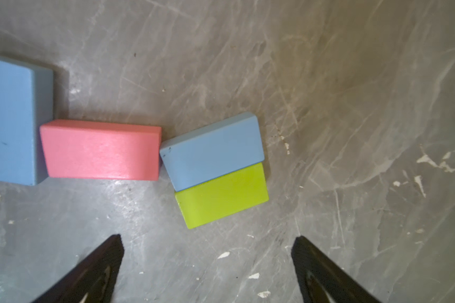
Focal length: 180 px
[request] A gripper sweeps horizontally across the image from the right edge to the left edge. Which does it pass first, the green block located at (224,200) or the loose pink block located at (100,151)?
[reply] the green block
[request] Tap the light blue block located at (213,151) on its side farthest from the loose pink block located at (100,151). Does it scoot right or left as the camera sees it?
[reply] left
